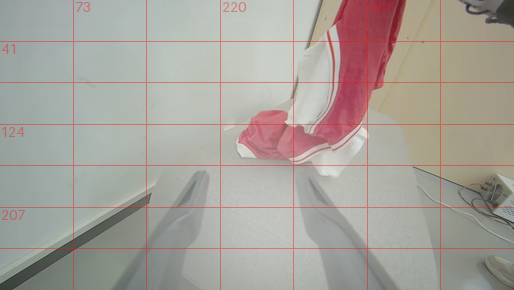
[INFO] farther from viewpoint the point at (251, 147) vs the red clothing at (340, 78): The point at (251, 147)
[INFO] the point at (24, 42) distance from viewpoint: 13.0 inches
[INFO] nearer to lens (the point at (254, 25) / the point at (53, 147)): The point at (53, 147)
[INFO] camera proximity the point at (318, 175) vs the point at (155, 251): The point at (155, 251)
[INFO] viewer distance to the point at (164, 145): 28.1 inches
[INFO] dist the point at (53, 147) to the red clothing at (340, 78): 22.0 inches
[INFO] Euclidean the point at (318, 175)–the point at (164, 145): 20.3 inches
